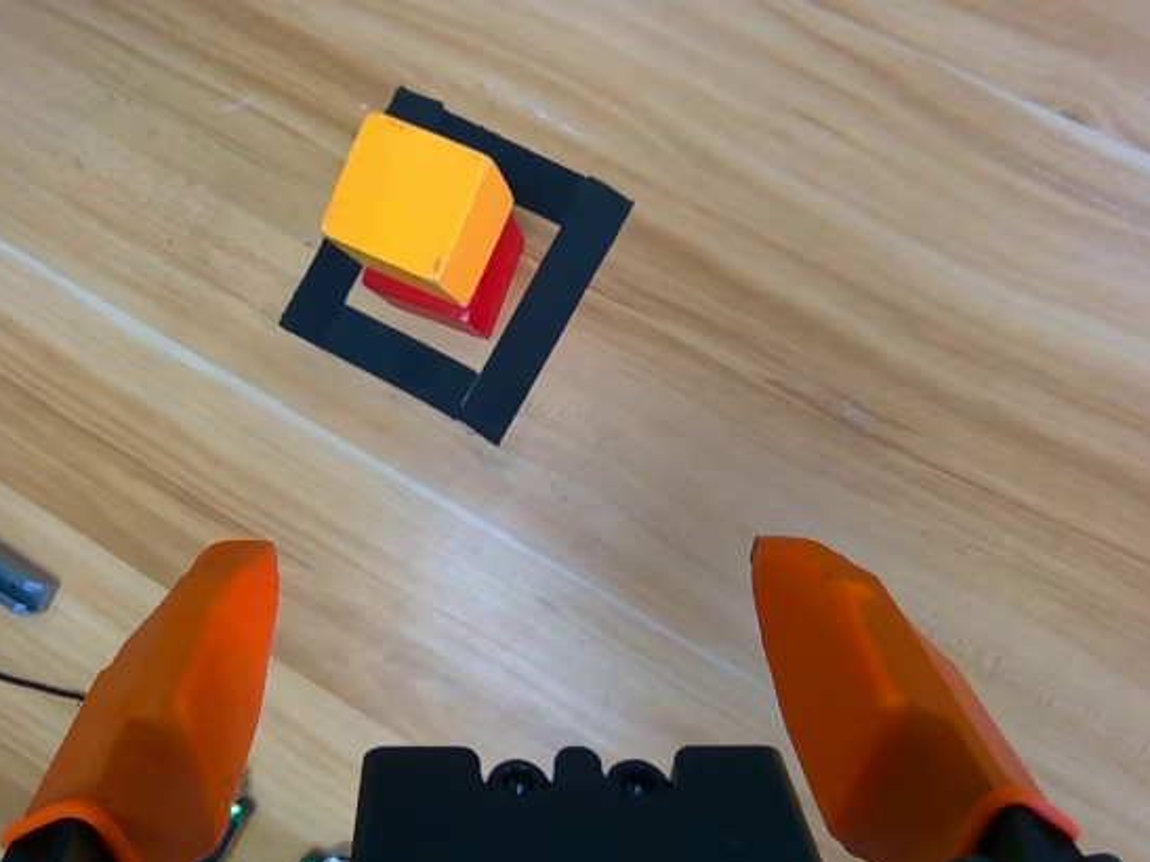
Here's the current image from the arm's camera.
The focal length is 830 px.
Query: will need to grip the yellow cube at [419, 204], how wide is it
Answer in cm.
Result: Close to 5.1 cm.
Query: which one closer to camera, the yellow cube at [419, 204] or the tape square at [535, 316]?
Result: Closer: the yellow cube
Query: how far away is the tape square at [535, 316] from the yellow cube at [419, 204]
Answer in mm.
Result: I get 84 mm.
